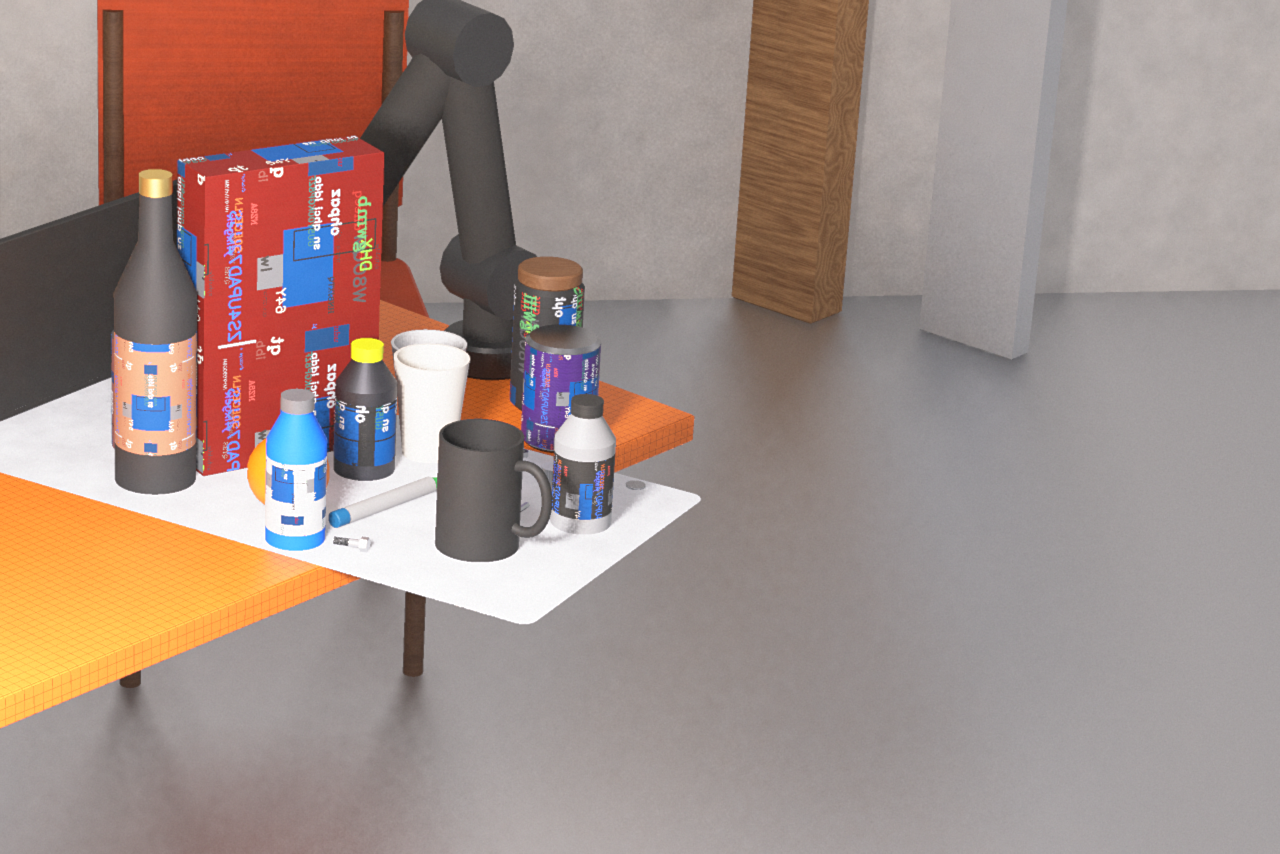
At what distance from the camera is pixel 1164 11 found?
5.768m

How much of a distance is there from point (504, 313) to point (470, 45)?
0.297 meters

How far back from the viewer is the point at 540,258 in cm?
322.8

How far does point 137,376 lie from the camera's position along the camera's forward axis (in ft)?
9.709

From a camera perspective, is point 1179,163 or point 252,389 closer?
point 252,389

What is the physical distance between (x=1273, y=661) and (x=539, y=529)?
1.952 m

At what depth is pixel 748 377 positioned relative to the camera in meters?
5.460

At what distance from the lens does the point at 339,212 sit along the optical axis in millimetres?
3029

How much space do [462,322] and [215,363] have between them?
1.376 ft

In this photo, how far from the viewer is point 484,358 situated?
330.4 cm

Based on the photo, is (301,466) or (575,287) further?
(575,287)

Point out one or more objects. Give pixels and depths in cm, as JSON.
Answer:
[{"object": "cup", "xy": [428, 395], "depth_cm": 307.4}]

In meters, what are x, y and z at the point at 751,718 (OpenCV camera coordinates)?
(0.149, 0.390, 4.311)

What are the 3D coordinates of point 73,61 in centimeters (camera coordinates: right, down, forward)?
(-95.0, -61.3, 540.7)

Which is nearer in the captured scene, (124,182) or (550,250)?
(124,182)

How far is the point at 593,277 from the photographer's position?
5747 mm

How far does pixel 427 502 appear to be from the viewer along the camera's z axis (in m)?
3.023
